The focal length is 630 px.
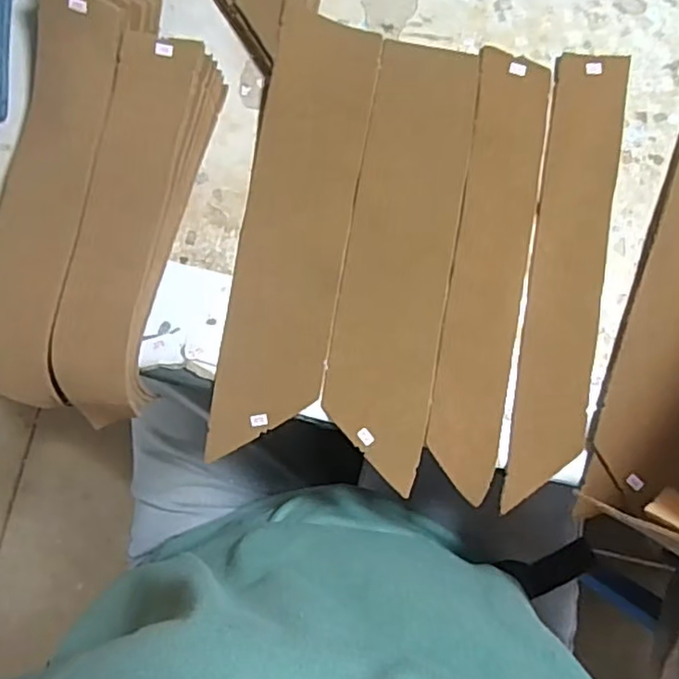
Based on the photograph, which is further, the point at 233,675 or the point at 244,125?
the point at 244,125

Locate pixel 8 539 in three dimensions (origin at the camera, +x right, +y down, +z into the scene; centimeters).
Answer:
(-61.3, 37.2, 115.8)

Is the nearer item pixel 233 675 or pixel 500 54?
pixel 233 675

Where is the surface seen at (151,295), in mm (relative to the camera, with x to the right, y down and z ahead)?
(-95, -22, 324)

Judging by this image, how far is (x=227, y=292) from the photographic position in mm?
329

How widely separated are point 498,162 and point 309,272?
0.116 meters

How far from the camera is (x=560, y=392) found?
0.325m

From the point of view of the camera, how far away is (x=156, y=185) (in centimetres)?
32.2

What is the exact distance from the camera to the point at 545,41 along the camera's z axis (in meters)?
0.349

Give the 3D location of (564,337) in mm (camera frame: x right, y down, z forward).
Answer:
(117, -1, 328)

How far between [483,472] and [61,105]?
0.932ft

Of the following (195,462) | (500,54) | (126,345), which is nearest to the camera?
(126,345)

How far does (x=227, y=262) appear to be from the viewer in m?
0.331

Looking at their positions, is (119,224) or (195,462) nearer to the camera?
(119,224)

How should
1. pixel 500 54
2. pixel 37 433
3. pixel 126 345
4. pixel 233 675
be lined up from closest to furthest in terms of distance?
pixel 233 675, pixel 126 345, pixel 500 54, pixel 37 433

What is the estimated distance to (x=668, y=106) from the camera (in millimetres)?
345

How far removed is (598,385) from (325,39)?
0.231 meters

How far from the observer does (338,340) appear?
0.327 m

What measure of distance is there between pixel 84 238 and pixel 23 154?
0.057 m

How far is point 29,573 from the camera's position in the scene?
115.4 centimetres

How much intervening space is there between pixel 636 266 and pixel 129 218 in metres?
0.262

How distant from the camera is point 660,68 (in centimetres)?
34.8

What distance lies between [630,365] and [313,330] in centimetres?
16.3
